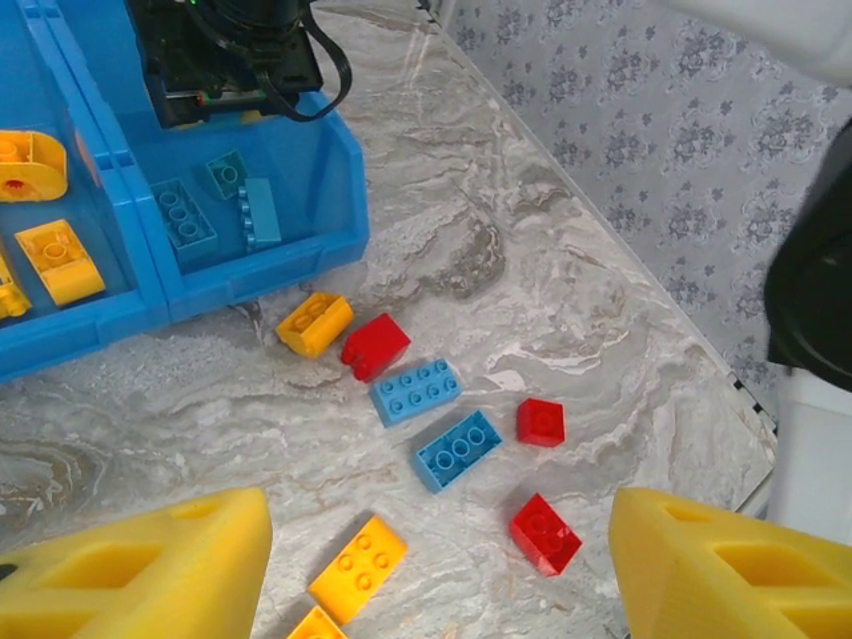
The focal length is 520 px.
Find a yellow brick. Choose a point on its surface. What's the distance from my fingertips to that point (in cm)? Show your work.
Where the fingertips would meet: at (439, 516), depth ~ 9.3 cm
Yellow brick: at (314, 324), depth ~ 37.6 cm
Ahead = object depth - fingertip depth = 37.6 - 9.3 = 28.3 cm
Right of the fingertips ~ -8.6 cm
Down from the fingertips ~ -3.2 cm
Total distance = sqrt(ahead**2 + right**2 + down**2) = sqrt(28.3**2 + (-8.6)**2 + (-3.2)**2) = 29.8 cm
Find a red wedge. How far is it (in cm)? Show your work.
Position in the image: (376, 345)
Edge pixels: (350, 366), (399, 326)
Size in the image = sqrt((399 - 350)**2 + (366 - 326)**2) = 63 px
True size ~ 4.7 cm
Distance from the camera = focal length * true size / size in the image = 520 * 4.7 / 63 = 38.8 cm
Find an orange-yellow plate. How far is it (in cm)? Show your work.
Position in the image: (357, 569)
Edge pixels: (340, 553), (378, 588)
Size in the image = sqrt((378 - 340)**2 + (588 - 553)**2) = 52 px
True size ~ 3.2 cm
Distance from the camera = focal length * true size / size in the image = 520 * 3.2 / 52 = 32.0 cm
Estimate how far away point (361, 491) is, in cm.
36.4
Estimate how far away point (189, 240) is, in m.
0.391
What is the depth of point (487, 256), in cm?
51.1
